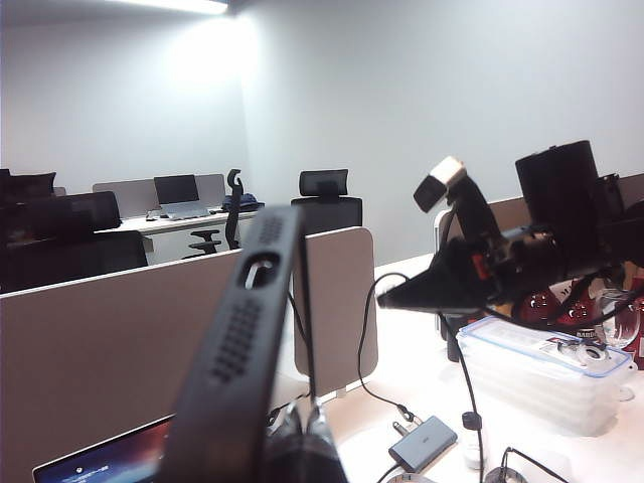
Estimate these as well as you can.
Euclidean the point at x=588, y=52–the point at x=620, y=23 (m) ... 0.16
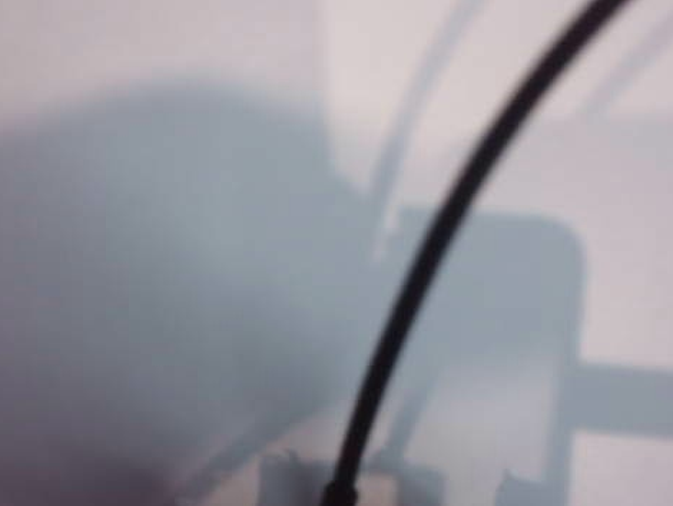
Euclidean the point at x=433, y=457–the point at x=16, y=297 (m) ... 0.08
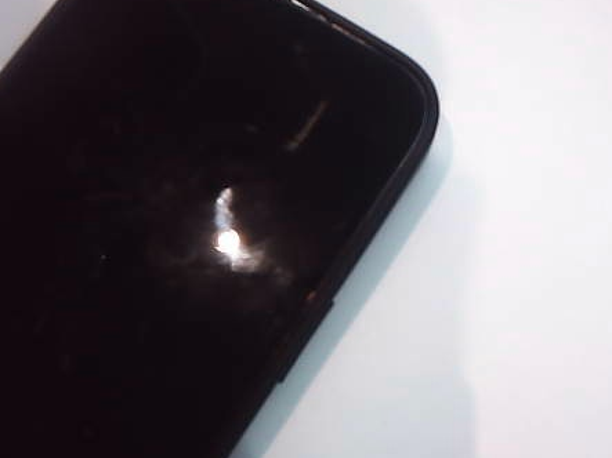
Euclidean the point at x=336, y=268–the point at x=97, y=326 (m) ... 0.05
